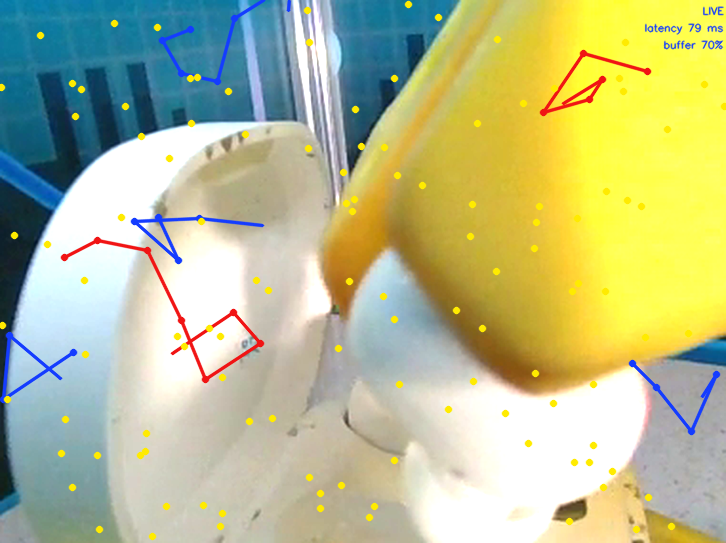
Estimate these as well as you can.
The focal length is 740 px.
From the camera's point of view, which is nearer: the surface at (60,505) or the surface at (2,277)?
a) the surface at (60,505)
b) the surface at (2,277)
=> a
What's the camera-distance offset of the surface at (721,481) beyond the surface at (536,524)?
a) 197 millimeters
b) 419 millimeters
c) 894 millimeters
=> b
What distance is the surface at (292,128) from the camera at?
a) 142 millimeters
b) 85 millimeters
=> b
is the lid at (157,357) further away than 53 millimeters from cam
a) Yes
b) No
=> a
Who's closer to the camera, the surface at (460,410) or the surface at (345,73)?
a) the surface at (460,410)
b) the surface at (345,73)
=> a
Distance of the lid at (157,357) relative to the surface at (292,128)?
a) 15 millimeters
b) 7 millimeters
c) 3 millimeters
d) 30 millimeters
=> d
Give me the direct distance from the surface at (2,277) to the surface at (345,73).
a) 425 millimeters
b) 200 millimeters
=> a
